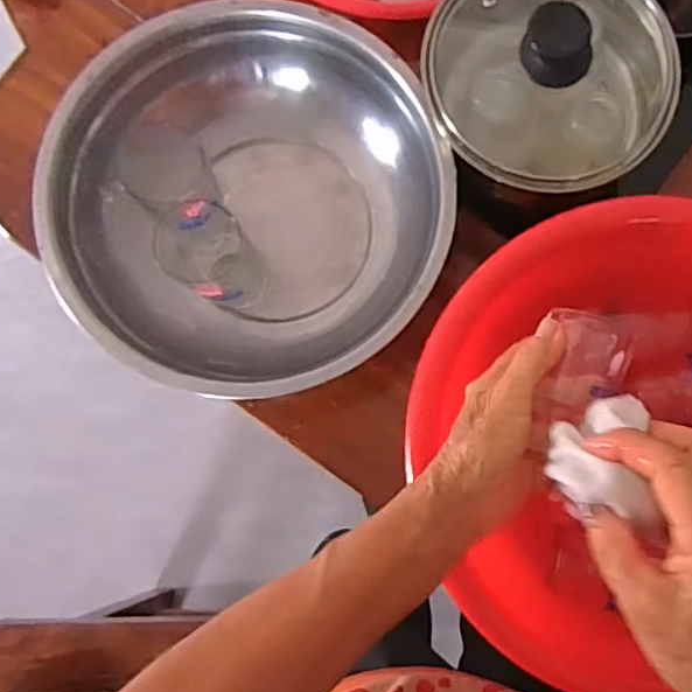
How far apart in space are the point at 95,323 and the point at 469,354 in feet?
0.792

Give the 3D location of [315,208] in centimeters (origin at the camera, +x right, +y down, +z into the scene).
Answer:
(-1.5, -10.2, 56.2)

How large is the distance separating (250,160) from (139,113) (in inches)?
3.09

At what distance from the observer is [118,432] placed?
49.06 inches

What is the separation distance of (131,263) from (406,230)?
0.186m

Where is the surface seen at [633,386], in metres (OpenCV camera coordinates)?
(0.194, 0.028, 0.432)

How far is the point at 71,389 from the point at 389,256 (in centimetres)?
89.7

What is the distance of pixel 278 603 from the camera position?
32.1cm

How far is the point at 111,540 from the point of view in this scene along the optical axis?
125.5 cm

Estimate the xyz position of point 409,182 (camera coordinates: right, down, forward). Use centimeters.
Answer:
(5.0, -11.1, 49.4)

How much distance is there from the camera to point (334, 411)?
52.1cm

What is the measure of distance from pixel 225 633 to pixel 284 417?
0.702 ft

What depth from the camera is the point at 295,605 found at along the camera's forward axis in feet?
1.051

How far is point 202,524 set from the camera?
122.4 centimetres

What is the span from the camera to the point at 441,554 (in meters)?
0.338

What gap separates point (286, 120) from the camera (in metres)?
0.527

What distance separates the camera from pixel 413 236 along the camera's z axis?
50.1 centimetres

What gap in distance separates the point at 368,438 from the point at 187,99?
0.265m
